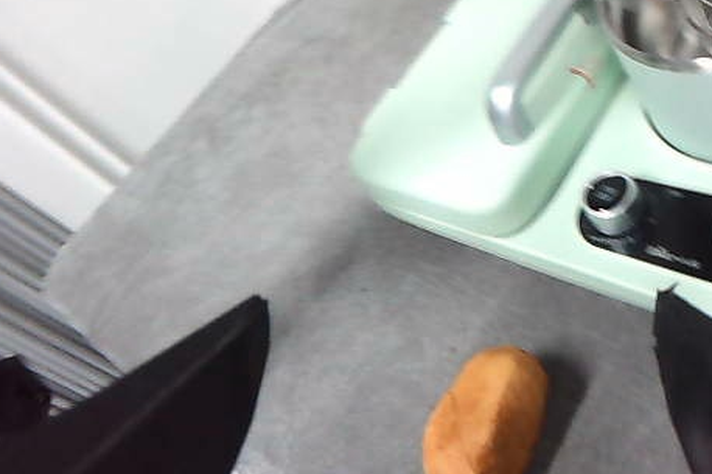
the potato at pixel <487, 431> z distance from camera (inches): 14.7
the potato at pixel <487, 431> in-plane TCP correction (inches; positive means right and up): (+0.5, -8.0)
